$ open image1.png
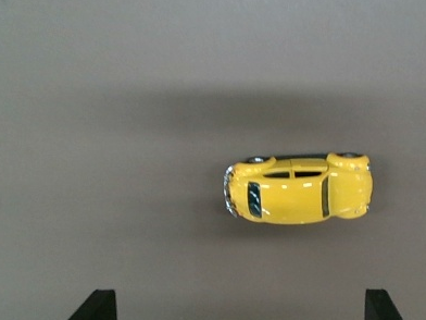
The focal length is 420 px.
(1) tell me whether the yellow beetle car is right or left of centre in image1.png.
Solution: Right
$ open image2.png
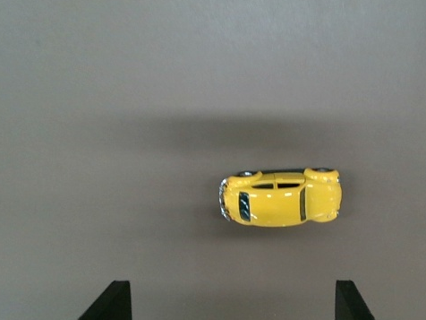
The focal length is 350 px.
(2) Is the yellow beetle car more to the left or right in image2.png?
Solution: Right
